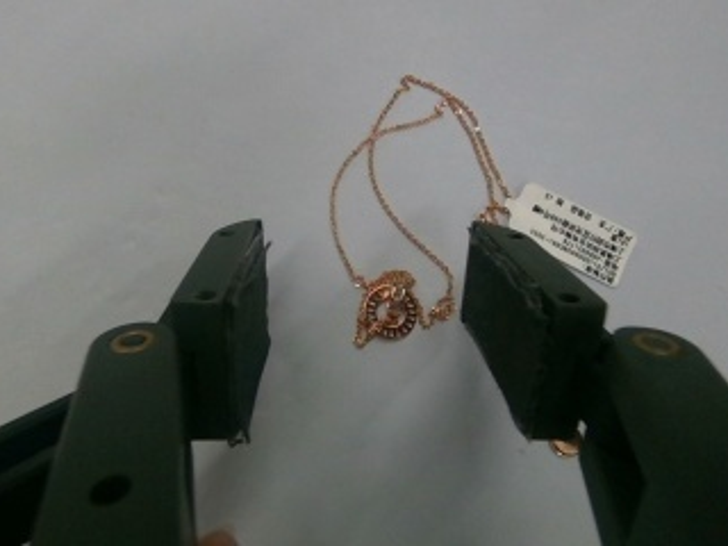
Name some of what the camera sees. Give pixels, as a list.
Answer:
- thin rose-gold chain necklace (394, 308)

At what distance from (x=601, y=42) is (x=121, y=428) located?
0.504ft

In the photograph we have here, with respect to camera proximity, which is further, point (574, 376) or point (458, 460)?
point (458, 460)

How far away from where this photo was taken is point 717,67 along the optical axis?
143mm

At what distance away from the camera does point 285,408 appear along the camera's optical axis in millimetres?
108

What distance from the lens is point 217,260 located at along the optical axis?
0.082 m

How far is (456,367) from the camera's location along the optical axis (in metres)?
0.113

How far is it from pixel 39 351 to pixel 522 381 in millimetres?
101

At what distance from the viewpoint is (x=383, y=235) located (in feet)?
0.395

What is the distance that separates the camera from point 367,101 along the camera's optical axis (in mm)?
131

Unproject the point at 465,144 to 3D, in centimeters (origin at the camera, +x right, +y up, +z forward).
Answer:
(2.6, 3.3, 12.9)

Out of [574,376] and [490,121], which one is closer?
[574,376]

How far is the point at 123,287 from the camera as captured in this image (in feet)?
0.366

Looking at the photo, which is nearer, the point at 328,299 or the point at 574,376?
the point at 574,376

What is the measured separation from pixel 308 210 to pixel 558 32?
89 millimetres

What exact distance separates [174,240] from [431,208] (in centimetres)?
6.3

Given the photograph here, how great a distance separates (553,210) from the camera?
0.410 ft

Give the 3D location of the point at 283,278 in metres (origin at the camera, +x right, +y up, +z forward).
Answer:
(-0.019, -0.001, 0.115)
